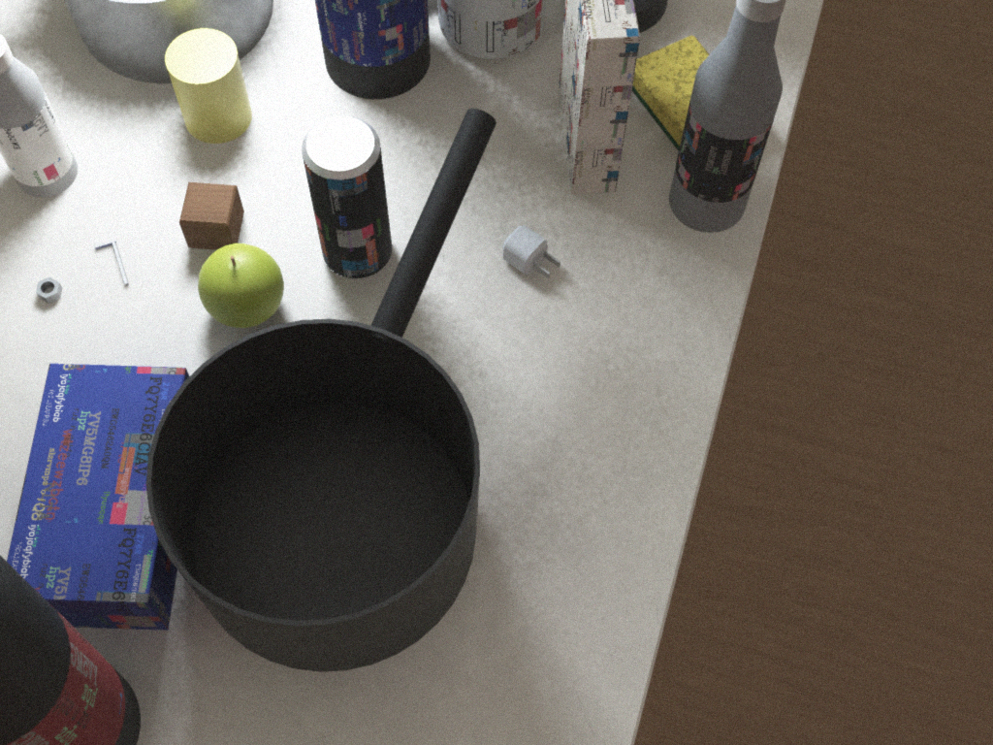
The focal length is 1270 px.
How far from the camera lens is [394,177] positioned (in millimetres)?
1004

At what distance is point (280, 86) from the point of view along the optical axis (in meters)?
1.04

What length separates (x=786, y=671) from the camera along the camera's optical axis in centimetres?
176.9

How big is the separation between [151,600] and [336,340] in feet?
0.66

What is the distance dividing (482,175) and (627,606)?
364 millimetres

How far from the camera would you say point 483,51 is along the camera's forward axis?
1046 mm

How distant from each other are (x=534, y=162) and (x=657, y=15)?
17.7cm

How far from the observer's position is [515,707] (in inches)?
32.05

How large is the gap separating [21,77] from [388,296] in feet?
1.05

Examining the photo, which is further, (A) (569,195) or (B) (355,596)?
(A) (569,195)

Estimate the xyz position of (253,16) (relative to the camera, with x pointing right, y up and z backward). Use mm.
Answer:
(-198, 290, -1039)

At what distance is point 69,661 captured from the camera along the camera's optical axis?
0.67 metres

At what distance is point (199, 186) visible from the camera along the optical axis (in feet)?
3.13

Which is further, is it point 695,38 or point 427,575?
point 695,38

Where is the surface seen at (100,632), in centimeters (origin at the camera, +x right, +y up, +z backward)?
(-25.9, -17.0, -83.4)

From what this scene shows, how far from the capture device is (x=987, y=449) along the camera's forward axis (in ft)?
6.33

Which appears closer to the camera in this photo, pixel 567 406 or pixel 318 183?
pixel 318 183
